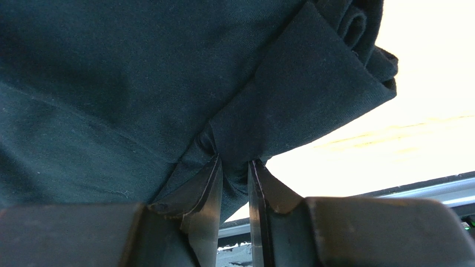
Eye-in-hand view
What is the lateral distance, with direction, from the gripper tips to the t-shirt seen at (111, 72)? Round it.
Maybe 6cm to the left.
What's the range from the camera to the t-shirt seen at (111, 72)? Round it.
Maybe 12cm.
